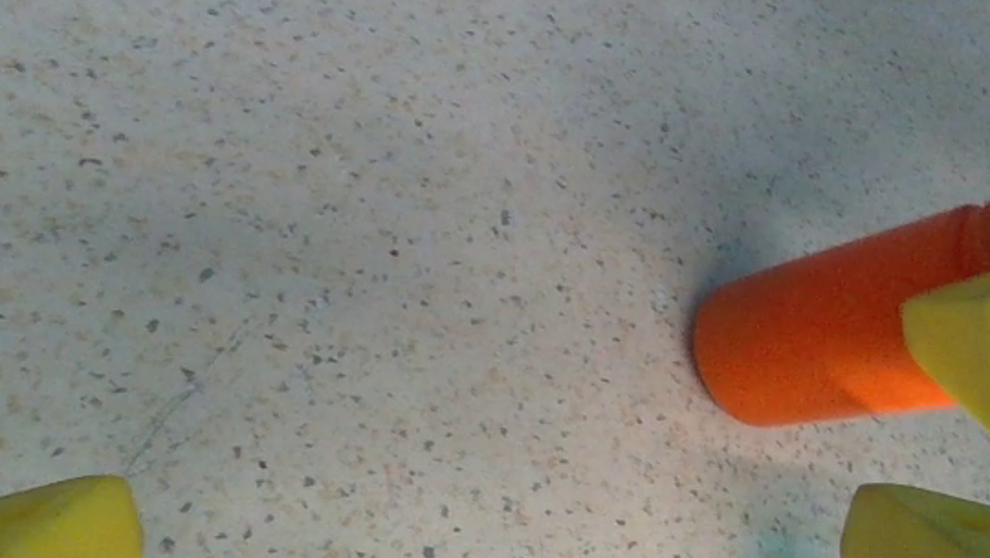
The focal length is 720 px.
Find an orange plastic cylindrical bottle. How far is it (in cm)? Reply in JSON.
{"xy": [798, 342], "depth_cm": 21.2}
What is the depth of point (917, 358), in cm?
17.7
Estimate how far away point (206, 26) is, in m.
0.213
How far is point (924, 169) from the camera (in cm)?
34.4
